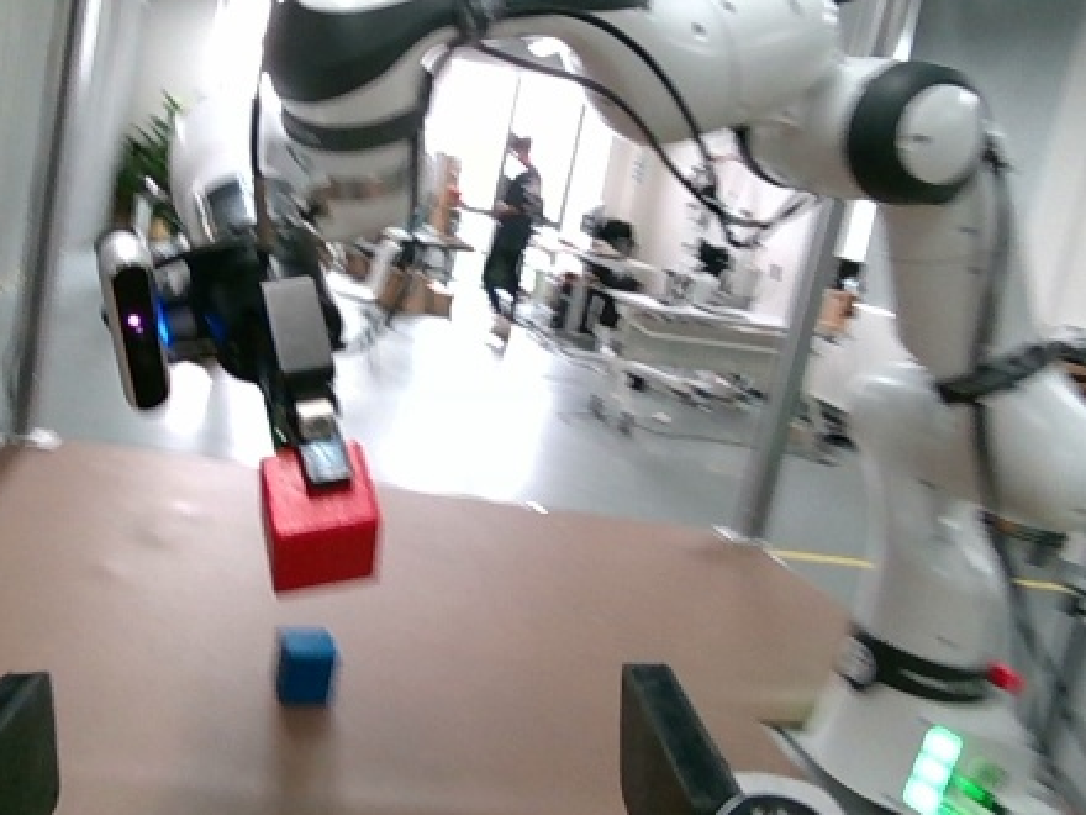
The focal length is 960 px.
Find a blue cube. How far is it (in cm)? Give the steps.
Position in the image: (304, 677)
Endpoints: (307, 628), (307, 705)
Size in pixels = 705 - 628 = 77 px
Actual size ≈ 7.0 cm
Distance from the camera = focal length · actual size / size in pixels = 960 · 7.0 / 77 = 87.3 cm
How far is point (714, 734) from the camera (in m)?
0.970
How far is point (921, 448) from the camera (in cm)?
87.3
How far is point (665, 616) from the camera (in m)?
1.253
